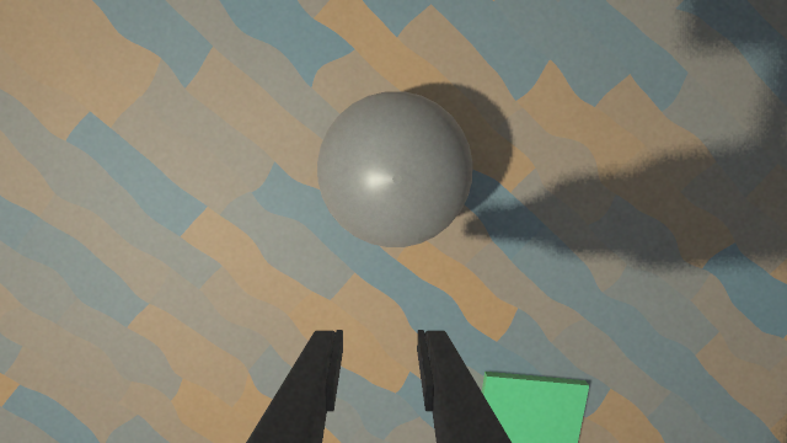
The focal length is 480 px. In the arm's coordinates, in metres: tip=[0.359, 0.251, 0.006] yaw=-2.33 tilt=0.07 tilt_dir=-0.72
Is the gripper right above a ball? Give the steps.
Ball: pixel (395, 169)
Where the gripper would land: (381, 254)
Error right in the picture ≈ 0.005 m
Error up in the picture ≈ 0.050 m
Picture right, in the arm's axes = (cos(yaw), sin(yaw)) = (cos(-2.33), sin(-2.33)) = (-0.688, -0.725)
Picture up, in the arm's axes = (-sin(yaw), cos(yaw)) = (0.725, -0.688)
Move = error right × picture right + error up × picture up = 0.005 × (-0.688, -0.725) + 0.050 × (0.725, -0.688) = (0.033, -0.038) m
Goal = tip + move = (0.359, 0.251) + (0.033, -0.038) = (0.392, 0.213) m
Length of the move = √(0.033² + (-0.038)²) = 0.050 m
Lined up (within 0.02 m)? 0.050 ≥ 0.02, so no
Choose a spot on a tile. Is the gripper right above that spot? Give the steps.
Tile: pixel (536, 406)
Where the gripper would land: (381, 254)
Error right in the picture ≈ 0.086 m
Error up in the picture ≈ -0.084 m
Picture right, in the arm's axes = (cos(yaw), sin(yaw)) = (cos(-2.33), sin(-2.33)) = (-0.688, -0.725)
Picture up, in the arm's axes = (-sin(yaw), cos(yaw)) = (0.725, -0.688)
Move = error right × picture right + error up × picture up = 0.086 × (-0.688, -0.725) + (-0.084) × (0.725, -0.688) = (-0.120, -0.005) m
Goal = tip + move = (0.359, 0.251) + (-0.120, -0.005) = (0.239, 0.246) m
Length of the move = √((-0.120)² + (-0.005)²) = 0.120 m
Lined up (within 0.02 m)? 0.120 ≥ 0.02, so no
